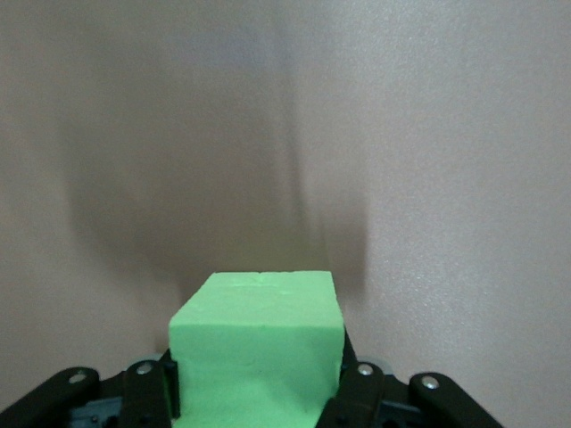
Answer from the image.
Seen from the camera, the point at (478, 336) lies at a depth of 166 mm.
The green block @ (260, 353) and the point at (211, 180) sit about 85 mm from each other.
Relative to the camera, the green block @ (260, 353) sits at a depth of 114 mm.
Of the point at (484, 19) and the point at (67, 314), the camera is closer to the point at (484, 19).
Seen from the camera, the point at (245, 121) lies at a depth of 160 mm.
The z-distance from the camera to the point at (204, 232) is 170 mm.
